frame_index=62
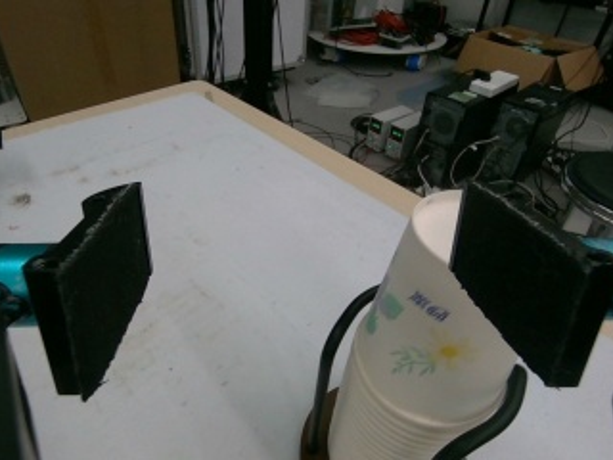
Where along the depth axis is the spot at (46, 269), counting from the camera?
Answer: 6.3 centimetres
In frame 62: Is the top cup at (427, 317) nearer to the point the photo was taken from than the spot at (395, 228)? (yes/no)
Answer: yes
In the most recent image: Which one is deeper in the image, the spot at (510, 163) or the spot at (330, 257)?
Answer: the spot at (510, 163)
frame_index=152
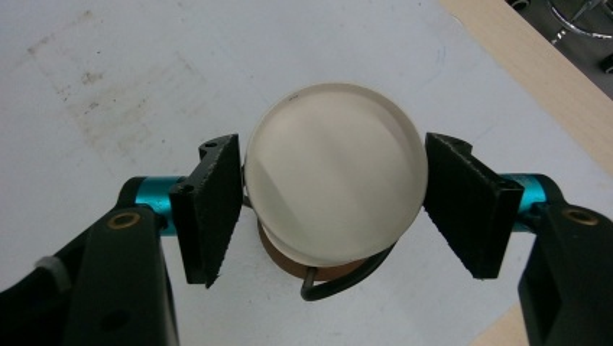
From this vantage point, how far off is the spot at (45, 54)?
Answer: 32.4 centimetres
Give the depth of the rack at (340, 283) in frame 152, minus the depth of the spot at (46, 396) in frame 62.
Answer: -14.6 centimetres
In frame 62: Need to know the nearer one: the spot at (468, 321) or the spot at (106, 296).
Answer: the spot at (106, 296)
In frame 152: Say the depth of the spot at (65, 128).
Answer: 30.7 centimetres
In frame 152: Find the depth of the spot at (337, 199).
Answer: 9.7 centimetres
